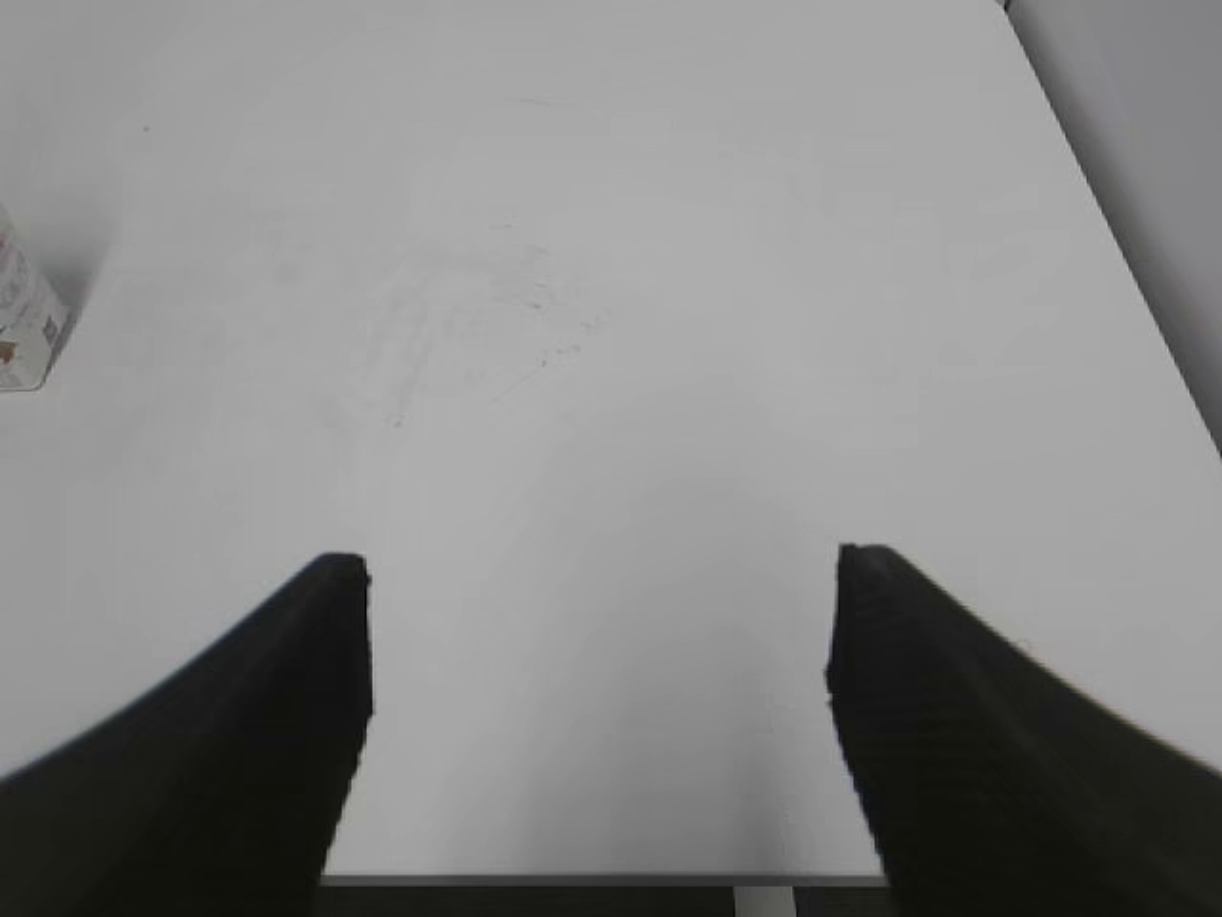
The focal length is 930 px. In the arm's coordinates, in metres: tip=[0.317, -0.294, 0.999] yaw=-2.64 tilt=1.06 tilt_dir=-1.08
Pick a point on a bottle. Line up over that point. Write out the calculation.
Bottle: pixel (29, 325)
Where the gripper would land: below the picture
Gap right in the picture ~ -0.250 m
Gap up in the picture ~ 0.243 m
Picture right, in the arm's axes = (cos(yaw), sin(yaw)) = (cos(-2.64), sin(-2.64)) = (-0.877, -0.481)
Picture up, in the arm's axes = (-sin(yaw), cos(yaw)) = (0.481, -0.877)
Move = gap right * picture right + gap up * picture up = -0.250 * (-0.877, -0.481) + 0.243 * (0.481, -0.877) = (0.336, -0.093) m
New position = tip + move = (0.317, -0.294) + (0.336, -0.093) = (0.653, -0.387) m
Distance to move = sqrt(0.336**2 + (-0.093)**2) = 0.349 m
Lined up before the move (within 0.02 m)? 0.349 >= 0.02, so no
